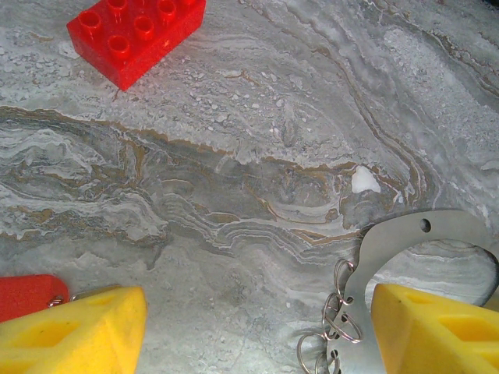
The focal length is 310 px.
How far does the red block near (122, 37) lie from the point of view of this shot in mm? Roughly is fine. 139 mm
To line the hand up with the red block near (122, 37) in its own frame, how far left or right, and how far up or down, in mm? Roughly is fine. left 62 mm; up 74 mm
